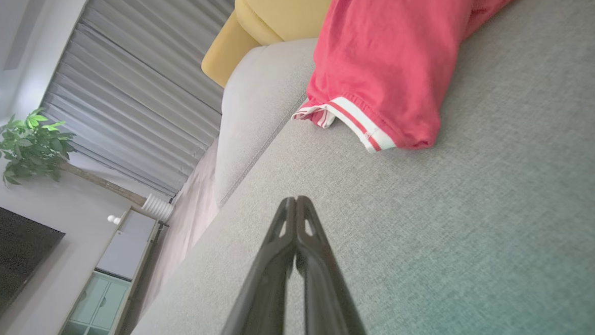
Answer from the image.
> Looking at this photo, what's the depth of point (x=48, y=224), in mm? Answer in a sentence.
In camera coordinates, point (x=48, y=224) has a depth of 2272 mm.
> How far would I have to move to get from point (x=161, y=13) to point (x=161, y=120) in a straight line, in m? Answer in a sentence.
The distance separating point (x=161, y=13) and point (x=161, y=120) is roughly 1.300 m.
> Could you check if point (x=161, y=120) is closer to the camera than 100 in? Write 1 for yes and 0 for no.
0
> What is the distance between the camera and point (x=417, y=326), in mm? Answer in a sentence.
Measured from the camera, point (x=417, y=326) is 122 mm away.
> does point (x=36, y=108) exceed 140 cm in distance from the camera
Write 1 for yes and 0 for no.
1
